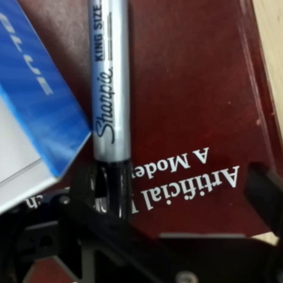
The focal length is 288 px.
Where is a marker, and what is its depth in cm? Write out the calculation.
Pixel: (111, 82)
Endpoints: (92, 110), (130, 109)
Span in the image = sqrt((130 - 92)^2 + (110 - 109)^2) = 38 px
Physical span ≈ 2.1 cm
Depth = focal length * physical span / span in the image = 288 * 2.1 / 38 = 15.9 cm
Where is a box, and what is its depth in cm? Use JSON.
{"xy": [22, 74], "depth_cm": 10.7}
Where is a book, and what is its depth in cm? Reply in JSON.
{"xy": [192, 86], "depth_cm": 16.6}
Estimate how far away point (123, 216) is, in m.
0.163
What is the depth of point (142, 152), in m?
0.176
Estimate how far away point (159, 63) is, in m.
0.165
